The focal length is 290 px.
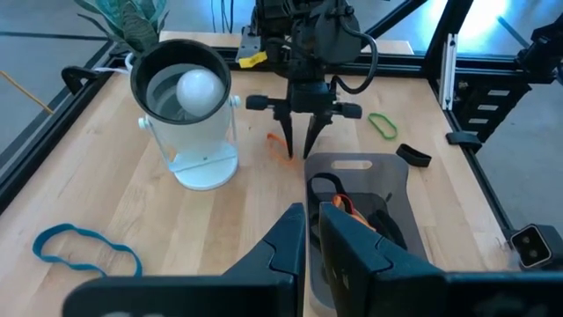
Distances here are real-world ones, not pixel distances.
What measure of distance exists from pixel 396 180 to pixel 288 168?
167mm

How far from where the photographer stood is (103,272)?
352mm

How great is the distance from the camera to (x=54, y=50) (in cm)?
243.9

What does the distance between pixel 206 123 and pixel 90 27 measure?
3.25 m

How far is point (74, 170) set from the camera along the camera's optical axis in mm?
458

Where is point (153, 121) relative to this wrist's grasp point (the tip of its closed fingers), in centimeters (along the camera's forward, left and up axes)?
(20.5, 15.4, 6.3)

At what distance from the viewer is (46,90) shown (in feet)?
6.81

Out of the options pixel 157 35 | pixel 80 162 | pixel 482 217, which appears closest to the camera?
pixel 482 217

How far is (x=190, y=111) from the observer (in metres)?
0.33

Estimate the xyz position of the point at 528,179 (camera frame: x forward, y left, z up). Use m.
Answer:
(1.540, -1.336, -0.097)

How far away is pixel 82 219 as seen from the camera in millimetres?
400

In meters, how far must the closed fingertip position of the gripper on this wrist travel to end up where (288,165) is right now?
0.37

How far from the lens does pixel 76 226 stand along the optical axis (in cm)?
39.2

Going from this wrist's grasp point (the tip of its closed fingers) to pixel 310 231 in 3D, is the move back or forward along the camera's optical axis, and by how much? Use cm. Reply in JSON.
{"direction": "forward", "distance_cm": 27.8}

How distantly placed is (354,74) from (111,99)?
1.733ft

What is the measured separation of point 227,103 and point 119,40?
31.0 centimetres

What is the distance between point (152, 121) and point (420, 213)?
1.261ft

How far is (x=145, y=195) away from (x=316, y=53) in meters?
0.32

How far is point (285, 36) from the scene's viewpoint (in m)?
0.63

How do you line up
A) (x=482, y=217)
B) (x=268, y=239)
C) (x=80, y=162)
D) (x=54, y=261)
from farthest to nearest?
(x=80, y=162), (x=482, y=217), (x=54, y=261), (x=268, y=239)

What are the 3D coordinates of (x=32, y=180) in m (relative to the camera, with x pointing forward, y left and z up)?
(0.442, 0.394, -0.029)

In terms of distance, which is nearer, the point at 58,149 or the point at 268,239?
the point at 268,239

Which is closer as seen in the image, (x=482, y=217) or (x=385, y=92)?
(x=482, y=217)

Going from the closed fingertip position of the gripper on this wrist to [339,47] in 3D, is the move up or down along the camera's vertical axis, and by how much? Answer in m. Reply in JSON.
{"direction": "up", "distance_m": 0.158}

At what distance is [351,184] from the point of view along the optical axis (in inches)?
16.70

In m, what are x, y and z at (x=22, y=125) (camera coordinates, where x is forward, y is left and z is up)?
(1.832, 1.699, 0.233)
